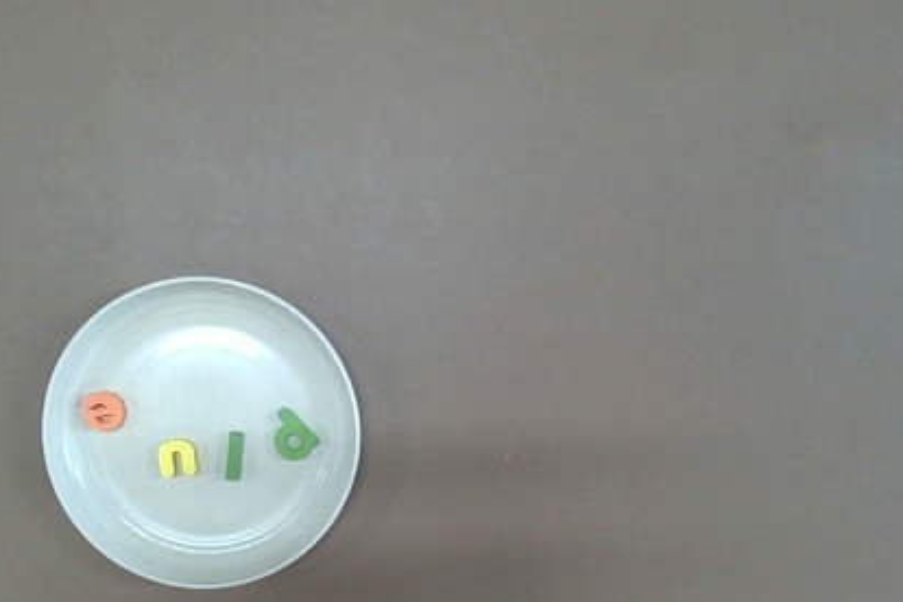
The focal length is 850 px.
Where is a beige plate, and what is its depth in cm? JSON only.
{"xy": [203, 432], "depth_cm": 54.9}
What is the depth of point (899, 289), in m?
0.552
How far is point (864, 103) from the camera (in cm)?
53.5
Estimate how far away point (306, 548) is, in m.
0.541
